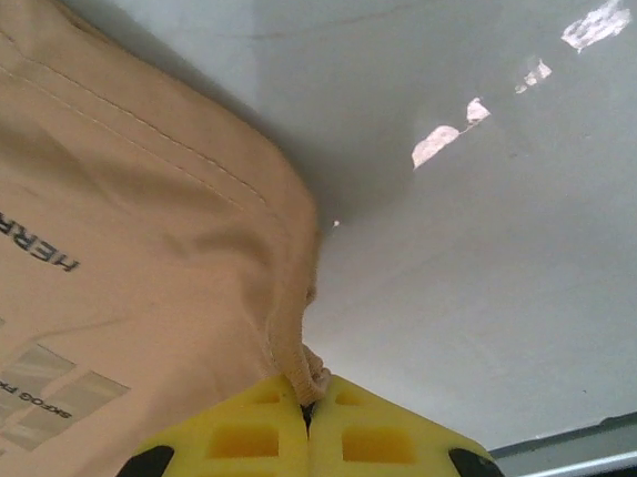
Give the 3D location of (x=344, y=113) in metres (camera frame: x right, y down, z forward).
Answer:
(0.005, -0.025, 0.089)

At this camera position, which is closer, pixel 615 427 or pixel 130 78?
pixel 130 78

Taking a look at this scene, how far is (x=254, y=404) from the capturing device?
76 millimetres

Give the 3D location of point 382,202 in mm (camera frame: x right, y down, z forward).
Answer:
(15, -8, 101)

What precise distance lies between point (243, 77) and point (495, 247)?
7.0cm

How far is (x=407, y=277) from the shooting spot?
116 mm

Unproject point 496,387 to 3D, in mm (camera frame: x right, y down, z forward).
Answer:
(58, 49, 143)

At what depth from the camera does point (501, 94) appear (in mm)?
84

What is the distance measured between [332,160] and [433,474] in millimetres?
63

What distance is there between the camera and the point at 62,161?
97 millimetres

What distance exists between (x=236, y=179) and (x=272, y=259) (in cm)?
2.3

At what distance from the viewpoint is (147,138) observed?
0.308 feet

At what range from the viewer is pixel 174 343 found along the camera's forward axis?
0.14 m

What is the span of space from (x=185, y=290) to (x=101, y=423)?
0.310 feet

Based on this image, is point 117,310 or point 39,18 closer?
point 39,18

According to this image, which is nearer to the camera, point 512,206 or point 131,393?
point 512,206

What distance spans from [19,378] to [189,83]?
0.14m

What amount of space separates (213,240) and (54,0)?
0.06 metres

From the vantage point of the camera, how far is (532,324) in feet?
0.40

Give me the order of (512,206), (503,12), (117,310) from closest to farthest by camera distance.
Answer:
1. (503,12)
2. (512,206)
3. (117,310)

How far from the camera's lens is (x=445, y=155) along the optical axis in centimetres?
9.3

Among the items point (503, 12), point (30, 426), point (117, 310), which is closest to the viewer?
point (503, 12)

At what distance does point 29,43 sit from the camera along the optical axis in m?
0.08
